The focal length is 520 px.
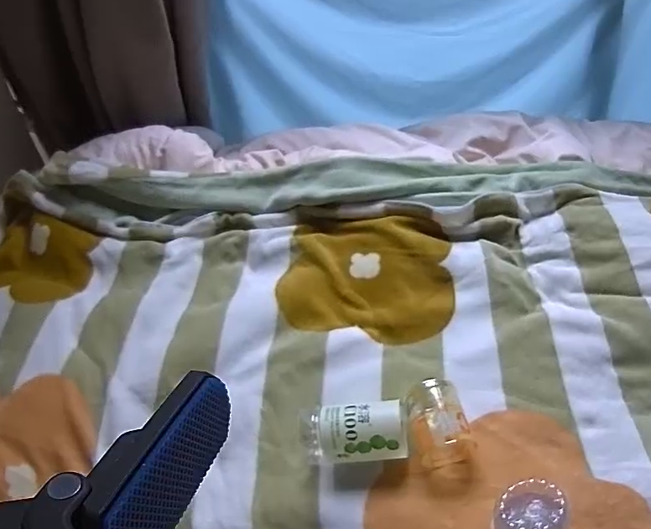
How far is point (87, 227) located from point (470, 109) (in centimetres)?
84.7

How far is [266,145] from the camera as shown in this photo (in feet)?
3.023

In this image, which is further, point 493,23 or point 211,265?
point 493,23

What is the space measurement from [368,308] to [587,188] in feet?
1.329

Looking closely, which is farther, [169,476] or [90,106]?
[90,106]

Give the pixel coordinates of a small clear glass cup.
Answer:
[440, 430]

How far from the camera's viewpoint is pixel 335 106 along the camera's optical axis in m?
1.136

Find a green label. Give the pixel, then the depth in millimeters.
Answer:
[356, 432], 488 millimeters

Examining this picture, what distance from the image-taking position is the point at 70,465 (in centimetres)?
50.7

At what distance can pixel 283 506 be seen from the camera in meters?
0.486

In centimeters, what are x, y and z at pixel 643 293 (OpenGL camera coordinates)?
(41.3, -4.2, -58.4)

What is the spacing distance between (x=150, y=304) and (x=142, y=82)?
0.496 metres

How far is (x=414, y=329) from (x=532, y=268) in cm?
19.9

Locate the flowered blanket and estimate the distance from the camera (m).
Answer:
(616,323), 0.566 m

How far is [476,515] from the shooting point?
1.466 ft

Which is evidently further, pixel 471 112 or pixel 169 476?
pixel 471 112

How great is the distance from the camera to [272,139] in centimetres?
94.4

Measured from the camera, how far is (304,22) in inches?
40.36

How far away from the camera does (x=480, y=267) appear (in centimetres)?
67.2

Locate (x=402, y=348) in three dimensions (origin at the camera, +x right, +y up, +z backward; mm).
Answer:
(91, -102, -617)
